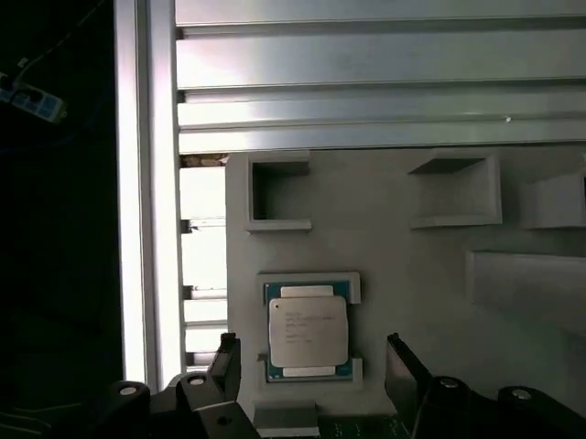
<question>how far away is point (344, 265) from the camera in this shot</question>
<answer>21.3 cm</answer>
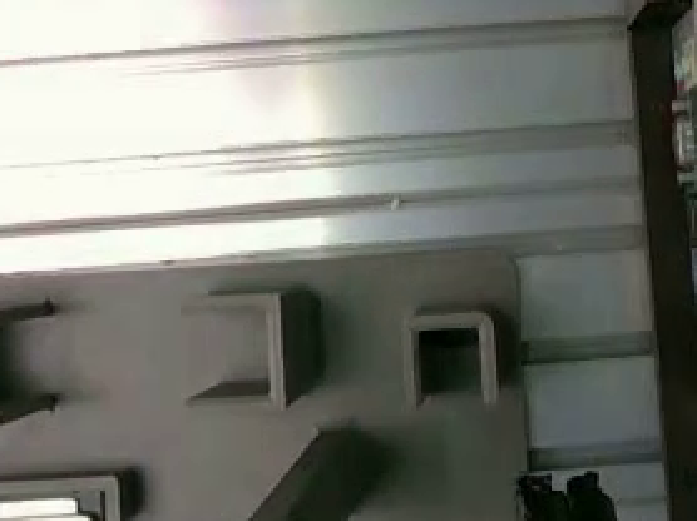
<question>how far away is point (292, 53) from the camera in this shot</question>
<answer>37.5 cm</answer>
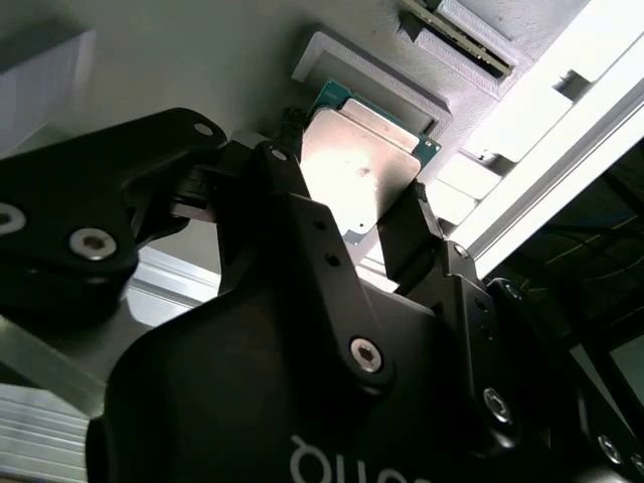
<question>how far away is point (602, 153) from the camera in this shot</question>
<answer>17.0 cm</answer>
